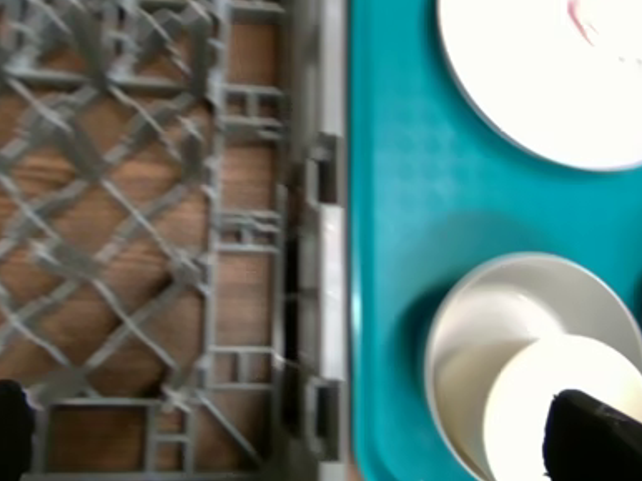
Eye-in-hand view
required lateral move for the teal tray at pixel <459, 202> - Right.
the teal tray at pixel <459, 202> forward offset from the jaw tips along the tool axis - 9.0 inches.
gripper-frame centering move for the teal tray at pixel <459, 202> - Right 4.1 inches / down 2.4 inches.
